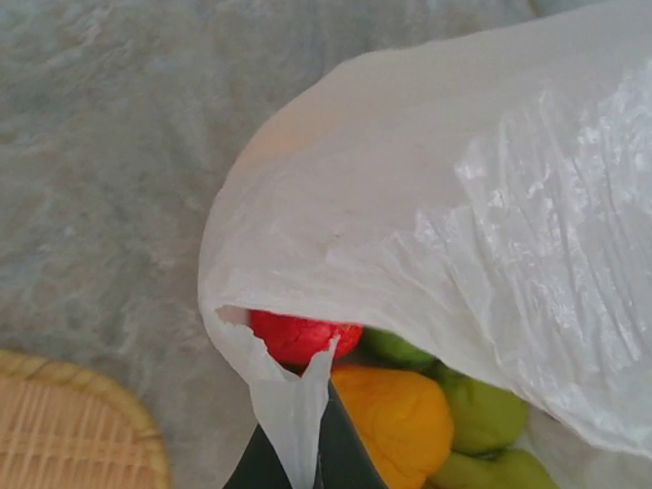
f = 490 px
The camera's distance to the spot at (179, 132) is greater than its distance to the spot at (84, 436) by 9.9 centimetres.
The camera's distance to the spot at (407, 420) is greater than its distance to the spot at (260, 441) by 17.8 centimetres.
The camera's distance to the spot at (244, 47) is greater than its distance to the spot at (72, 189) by 10.0 centimetres.
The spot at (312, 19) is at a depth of 41.8 centimetres.
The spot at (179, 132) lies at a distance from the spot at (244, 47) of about 10.0 centimetres.
